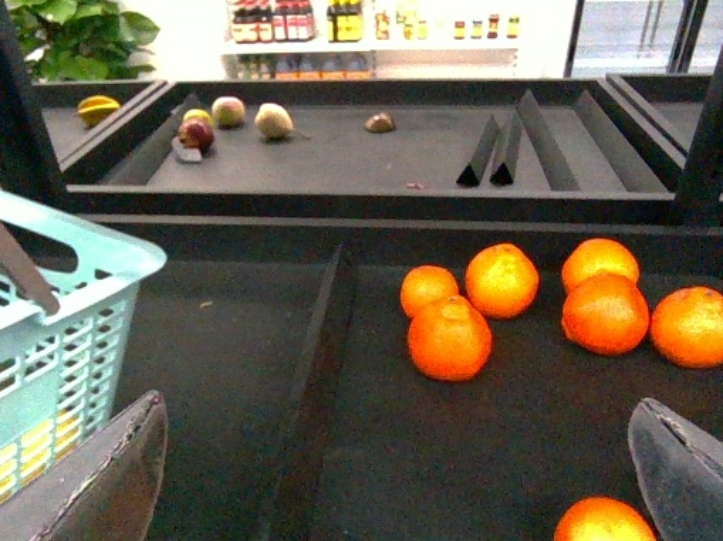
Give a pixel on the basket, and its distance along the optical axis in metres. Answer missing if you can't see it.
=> x=23, y=354, 0.33 m
